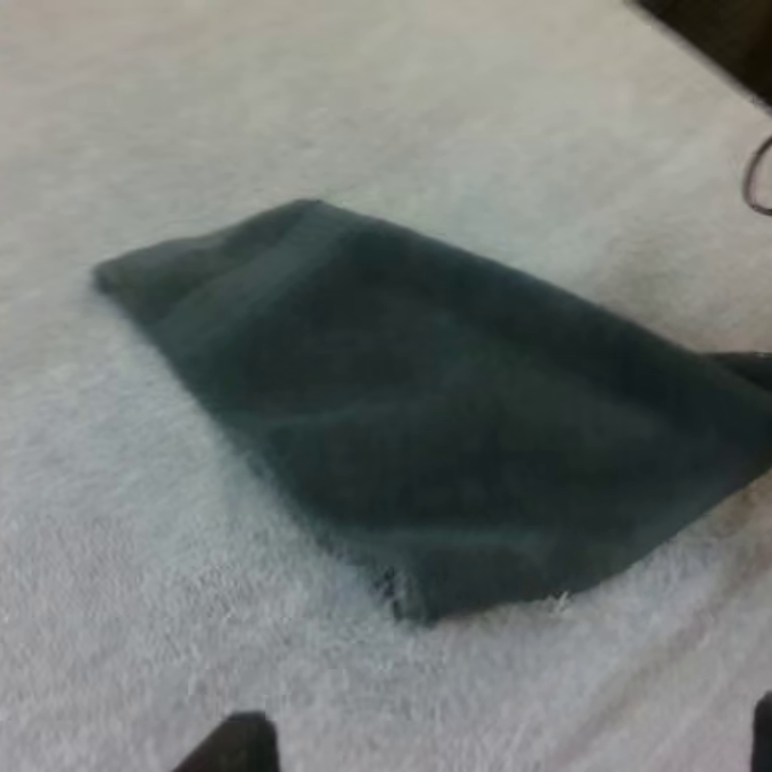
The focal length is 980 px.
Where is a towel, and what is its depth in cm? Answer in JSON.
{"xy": [446, 452], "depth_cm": 41.5}
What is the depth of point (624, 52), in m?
0.57
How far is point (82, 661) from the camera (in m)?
0.35
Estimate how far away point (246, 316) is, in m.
0.43
